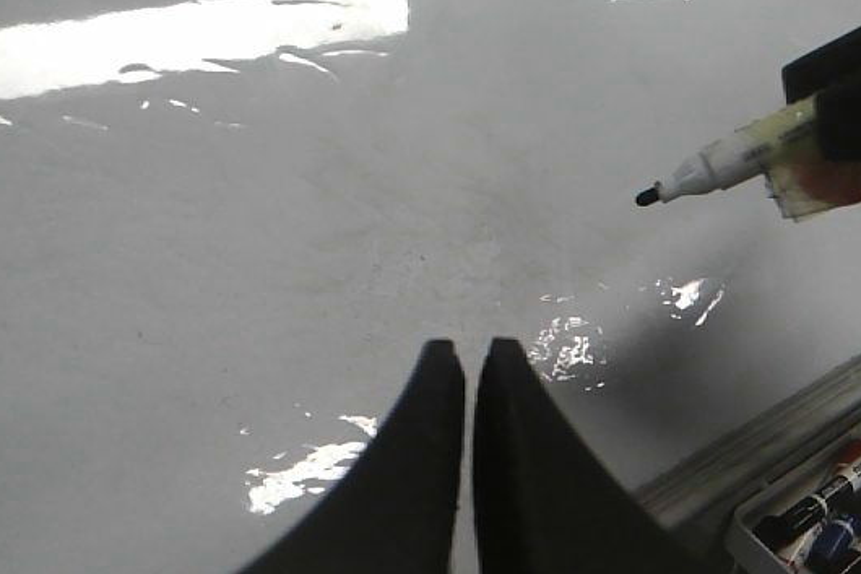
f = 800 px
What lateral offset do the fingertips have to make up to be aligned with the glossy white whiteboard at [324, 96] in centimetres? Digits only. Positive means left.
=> +5.3
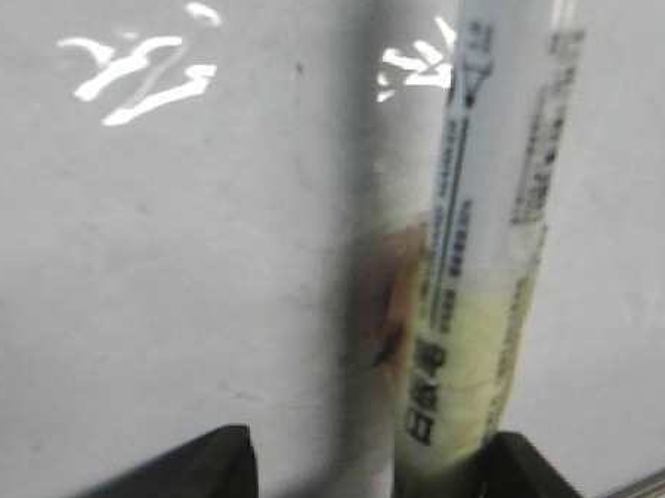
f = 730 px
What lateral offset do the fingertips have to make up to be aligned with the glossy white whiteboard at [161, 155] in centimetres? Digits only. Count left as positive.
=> +2.6
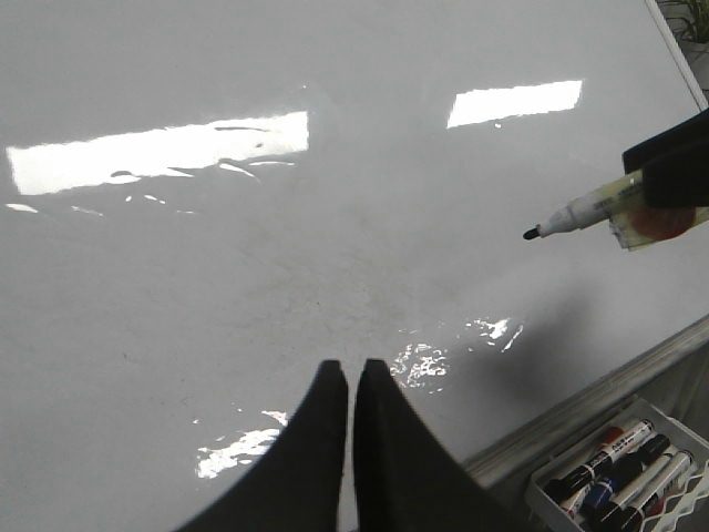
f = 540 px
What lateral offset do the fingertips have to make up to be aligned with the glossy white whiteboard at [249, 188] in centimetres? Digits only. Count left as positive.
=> +5.4
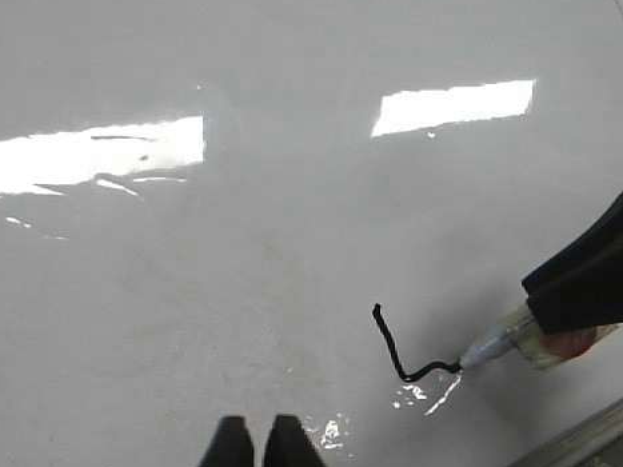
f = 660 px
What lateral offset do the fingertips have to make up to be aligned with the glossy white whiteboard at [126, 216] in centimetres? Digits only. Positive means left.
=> +5.7
